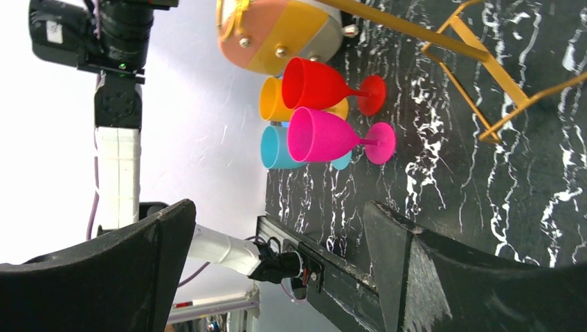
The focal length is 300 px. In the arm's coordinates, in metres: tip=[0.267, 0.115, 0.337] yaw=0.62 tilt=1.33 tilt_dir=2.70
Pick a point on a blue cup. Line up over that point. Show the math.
Blue cup: at (275, 131)
Where the gripper would land: (572, 205)
Offset right in the picture ≈ -0.371 m
Offset up in the picture ≈ 0.147 m
Picture right, in the arm's axes = (cos(yaw), sin(yaw)) = (cos(0.62), sin(0.62)) = (0.814, 0.581)
Picture up, in the arm's axes = (-sin(yaw), cos(yaw)) = (-0.581, 0.814)
Move = offset right × picture right + offset up × picture up = -0.371 × (0.814, 0.581) + 0.147 × (-0.581, 0.814) = (-0.387, -0.096) m
Goal = tip + move = (0.267, 0.115) + (-0.387, -0.096) = (-0.120, 0.019) m
Length of the move = √((-0.387)² + (-0.096)²) = 0.399 m
Lined up before the move (within 0.02 m)? 0.399 ≥ 0.02, so no
